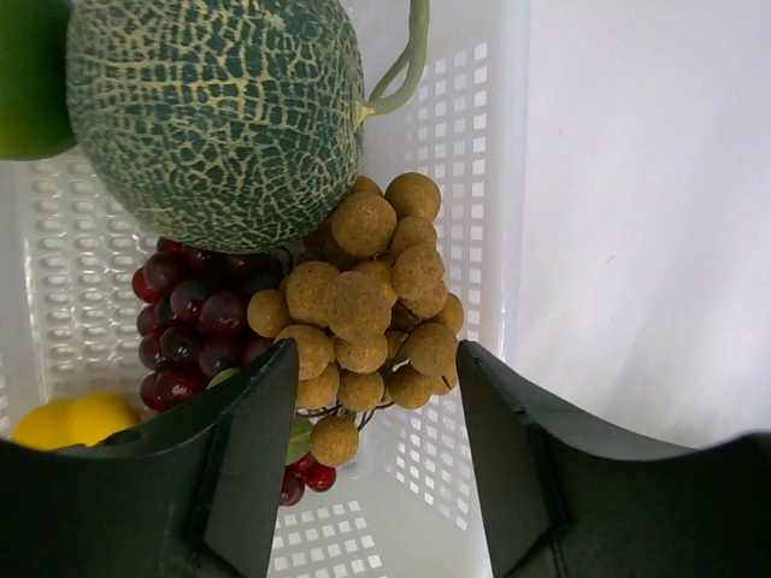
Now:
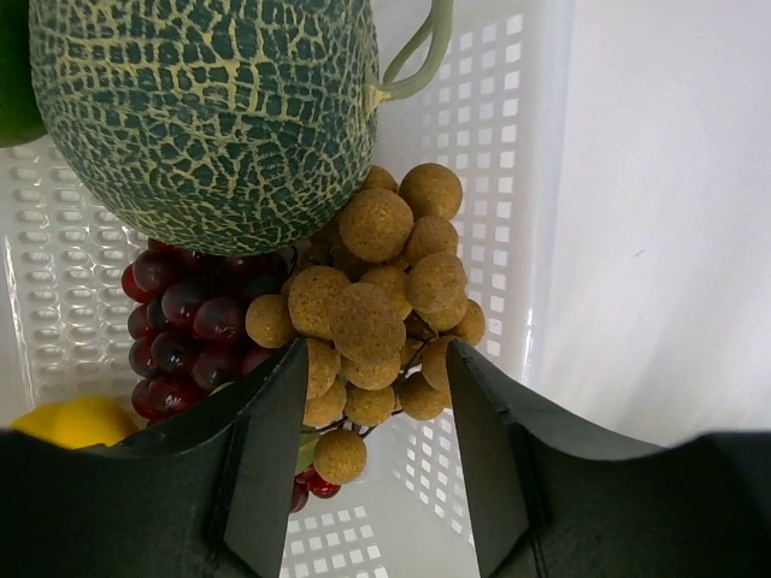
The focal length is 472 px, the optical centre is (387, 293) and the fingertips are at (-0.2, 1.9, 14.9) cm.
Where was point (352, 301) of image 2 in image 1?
[343, 285]
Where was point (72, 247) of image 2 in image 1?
[86, 253]
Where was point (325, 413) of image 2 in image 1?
[320, 395]
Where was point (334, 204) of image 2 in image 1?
[326, 204]
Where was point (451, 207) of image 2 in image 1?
[430, 210]
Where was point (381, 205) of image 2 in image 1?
[368, 205]
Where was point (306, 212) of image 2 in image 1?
[302, 210]
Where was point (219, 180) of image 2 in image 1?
[229, 179]
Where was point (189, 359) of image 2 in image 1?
[195, 350]
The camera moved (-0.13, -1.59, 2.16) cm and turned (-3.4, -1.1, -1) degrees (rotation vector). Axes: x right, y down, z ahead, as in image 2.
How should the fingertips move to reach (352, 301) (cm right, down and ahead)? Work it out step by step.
Match in image 1: (343, 285)
Lens distortion: small
With the camera's turn undone = (343, 285) rotated by (3.4, 1.1, 1) degrees = (352, 256)
Disparity in y = 256 − 301 = -45 px
Pixels from centre = 256 − 293 = -37 px
Depth = (focal length × move down − pixels from centre × move ahead) ÷ disparity = (472 × (-1.59) − (-37) × 2.16) ÷ (-45) = (-750.48 − (-79.92)) ÷ (-45) = -670.56 ÷ (-45) = 14.9 cm
Right of the camera = (x − centre x) × depth ÷ focal length = (352 − 387) × 14.9 ÷ 472 = -1.1 cm
Down from the camera = (y − centre y) × depth ÷ focal length = (301 − 293) × 14.9 ÷ 472 = 0.3 cm
From the fingertips = (right, down, depth) − fingertips = (-1.1, 0.3, 14.9) − (-0.2, 1.9, 14.9) = (-0.9, -1.6, 0.0) cm
Would the fingertips close on that exact spot? maybe
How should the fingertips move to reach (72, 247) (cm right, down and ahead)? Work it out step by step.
Match in image 1: (86, 253)
Lens distortion: small
With the camera's turn undone = (86, 253) rotated by (3.4, 1.1, 1) degrees = (98, 220)
Disparity in y = 220 − 247 = -27 px
Pixels from centre = 220 − 293 = -73 px
Depth = (focal length × move down − pixels from centre × move ahead) ÷ disparity = (472 × (-1.59) − (-73) × 2.16) ÷ (-27) = (-750.48 − (-157.68)) ÷ (-27) = -592.8 ÷ (-27) = 22.0 cm
Right of the camera ≈ -14.9 cm
Down from the camera ≈ -2.2 cm
From the fingertips = (right, down, depth) − fingertips = (-14.9, -2.2, 22.0) − (-0.2, 1.9, 14.9) = (-14.7, -4.1, 7.1) cm
Would the fingertips close on that exact spot? no
